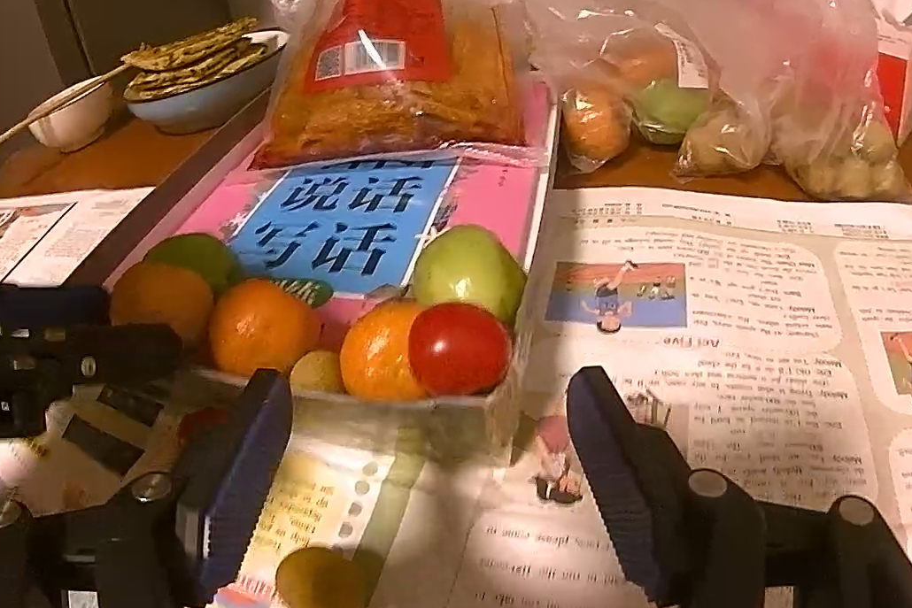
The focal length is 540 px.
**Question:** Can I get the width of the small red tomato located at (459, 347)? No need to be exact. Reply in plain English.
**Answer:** Measured across, the small red tomato located at (459, 347) comes to 3 cm.

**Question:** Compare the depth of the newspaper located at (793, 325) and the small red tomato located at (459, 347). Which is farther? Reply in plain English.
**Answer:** From the camera's viewpoint, the farther of the newspaper located at (793, 325) and the small red tomato located at (459, 347) is the newspaper.

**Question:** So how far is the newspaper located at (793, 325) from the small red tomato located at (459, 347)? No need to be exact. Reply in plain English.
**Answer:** The distance of the newspaper located at (793, 325) from the small red tomato located at (459, 347) is about 16 cm.

